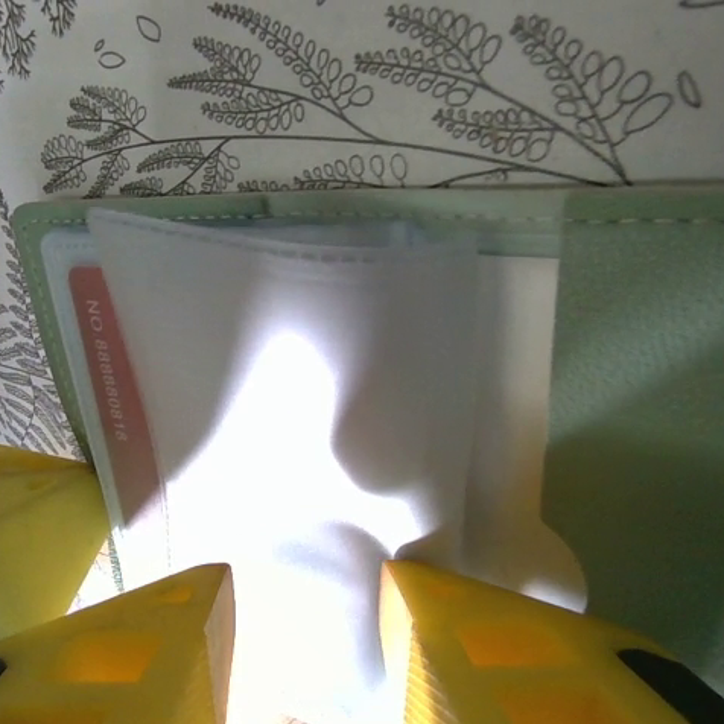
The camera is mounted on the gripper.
Prompt: Tell me whether the red credit card located at (125, 429) is left or right of the end effector.
A) right B) left
Response: B

Prompt: Distance from the jaw tips to the red credit card located at (125, 429) along the approach axis?
A) 3.3 centimetres B) 5.8 centimetres C) 1.8 centimetres D) 10.3 centimetres
Response: A

Prompt: Along the gripper frame's vertical axis, how far is the red credit card located at (125, 429) from where the gripper points?
Response: Up: 1.0 centimetres.

